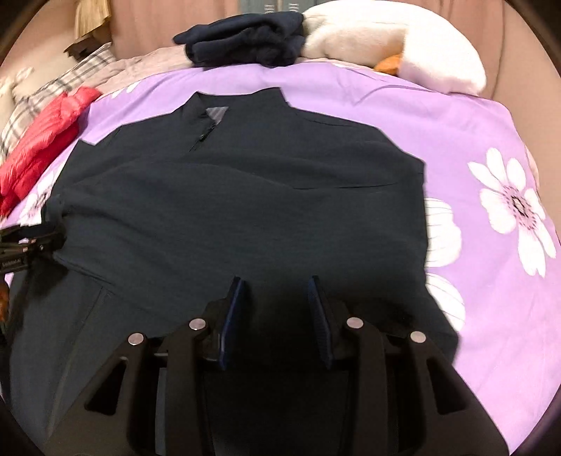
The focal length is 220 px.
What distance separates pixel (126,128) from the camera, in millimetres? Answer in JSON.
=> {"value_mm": 304}
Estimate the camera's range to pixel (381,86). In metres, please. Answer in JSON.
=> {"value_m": 0.283}
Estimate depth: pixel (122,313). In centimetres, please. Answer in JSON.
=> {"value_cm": 12.3}
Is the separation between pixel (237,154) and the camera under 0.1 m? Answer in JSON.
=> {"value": false}
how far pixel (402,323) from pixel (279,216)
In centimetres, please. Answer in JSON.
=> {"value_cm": 10.6}
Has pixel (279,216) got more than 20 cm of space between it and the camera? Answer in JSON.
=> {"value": false}
